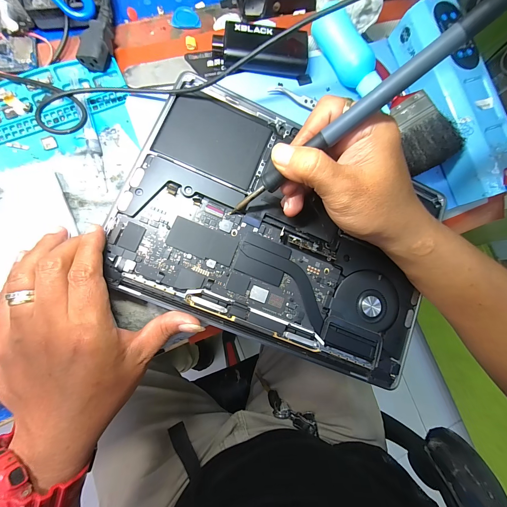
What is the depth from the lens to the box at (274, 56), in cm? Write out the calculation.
Edge pixels: (223, 44), (308, 56)
True size parallel to the image plane ≈ 8.8 cm
Apparent size = sqrt((308 - 223)^2 + (56 - 44)^2) = 86 px
Focal length ≈ 250 px
Distance from the camera = focal length * true size / apparent size = 250 * 8.8 / 86 = 25.6 cm
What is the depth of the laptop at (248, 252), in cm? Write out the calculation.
Edge pixels: (113, 205), (418, 312)
True size parallel to the image plane ≈ 30.1 cm
Apparent size = sqrt((418 - 113)^2 + (312 - 205)^2) = 323 px
Distance from the camera = focal length * true size / apparent size = 250 * 30.1 / 323 = 23.3 cm
